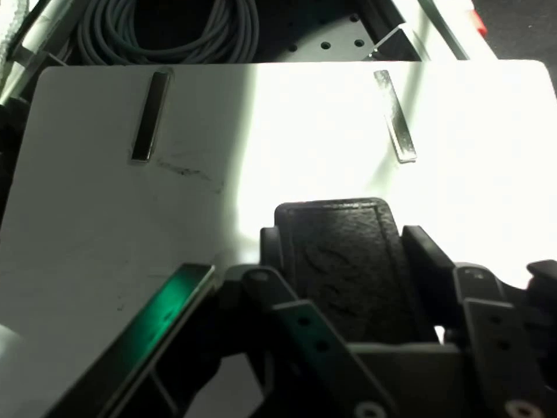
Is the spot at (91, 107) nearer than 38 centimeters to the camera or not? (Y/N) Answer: Y
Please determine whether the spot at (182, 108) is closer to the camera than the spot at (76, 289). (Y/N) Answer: N
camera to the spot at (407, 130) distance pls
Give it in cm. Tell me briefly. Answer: 23.3 centimeters, roughly.
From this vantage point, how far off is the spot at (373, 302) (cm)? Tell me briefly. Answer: That's 14.1 centimeters.
